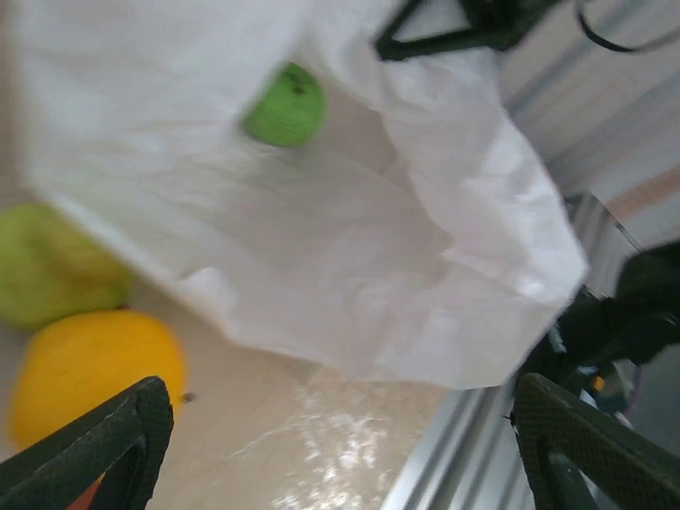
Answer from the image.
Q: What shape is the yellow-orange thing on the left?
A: Rounded and a bit blocky
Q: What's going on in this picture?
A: A gripper hovers over a pale surface with green and yellow-orange fruit-like items, one of them resting on a crumpled white sheet or bag.
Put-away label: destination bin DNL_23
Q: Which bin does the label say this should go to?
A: Bin DNL_23
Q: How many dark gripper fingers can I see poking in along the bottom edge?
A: There are two dark gripper fingers.
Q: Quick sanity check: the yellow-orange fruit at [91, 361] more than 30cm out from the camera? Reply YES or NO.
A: NO
